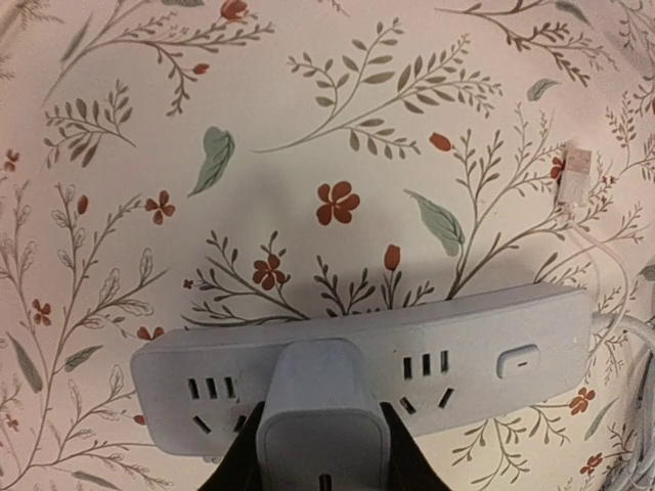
- The surface at [69, 306] is how far from the camera, in centimeters?
= 12.6
- From where this photo was taken, how far away is the surface at [607, 80], in centimeters?
= 13.0
- i need the depth for the surface at [373, 116]
Use centimeters.
= 12.7
- Which one is closer to the lens, the surface at [551, 126] or the surface at [228, 421], in this image?
= surface at [228, 421]
- need distance the surface at [373, 116] to the surface at [228, 421]
Use centimeters.
= 12.2
